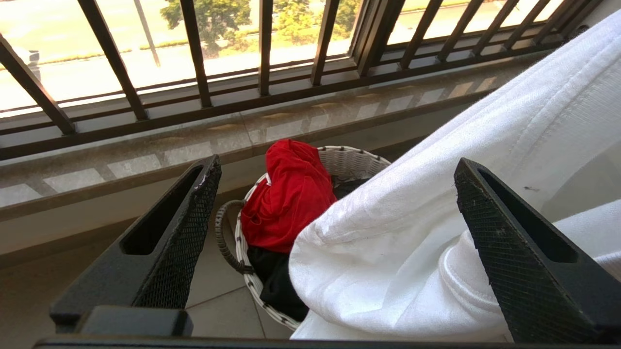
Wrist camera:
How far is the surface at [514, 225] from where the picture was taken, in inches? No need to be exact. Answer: 3
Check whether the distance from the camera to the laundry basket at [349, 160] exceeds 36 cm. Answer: yes
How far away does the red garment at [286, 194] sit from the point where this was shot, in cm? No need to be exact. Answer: 56
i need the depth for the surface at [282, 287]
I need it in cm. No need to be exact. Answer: 50
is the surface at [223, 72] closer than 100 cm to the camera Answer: yes
